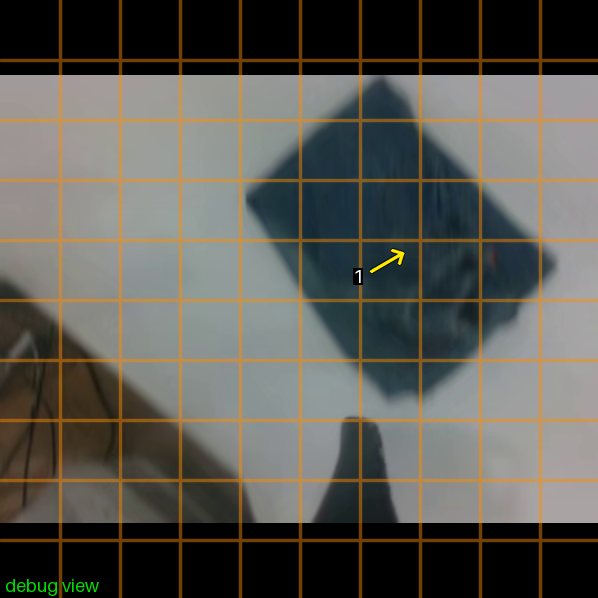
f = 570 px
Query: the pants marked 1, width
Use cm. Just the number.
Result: 25.6
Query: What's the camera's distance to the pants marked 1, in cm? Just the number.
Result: 53.6
